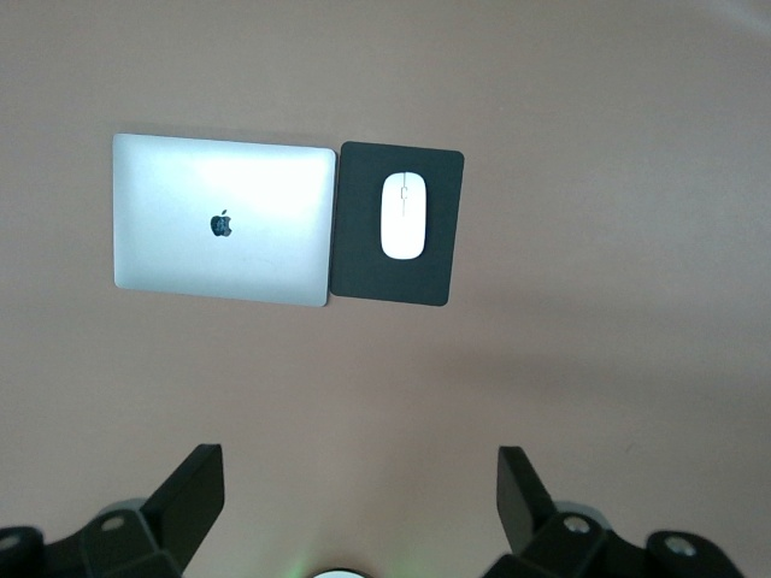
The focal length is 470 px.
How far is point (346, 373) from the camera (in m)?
0.67
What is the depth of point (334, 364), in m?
0.66
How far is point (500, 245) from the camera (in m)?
0.63
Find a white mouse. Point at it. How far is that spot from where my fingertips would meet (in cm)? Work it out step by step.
Where the fingertips would meet: at (359, 470), depth ≈ 16.4 cm
White mouse: at (402, 210), depth ≈ 61.4 cm
Forward = object depth - fingertip depth = 61.4 - 16.4 = 45.0 cm
Right of the fingertips ≈ 2.8 cm
Down from the fingertips ≈ -17.3 cm
Straight-line distance = √(forward² + right² + down²) = √(45.0² + 2.8² + (-17.3)²) = 48.3 cm
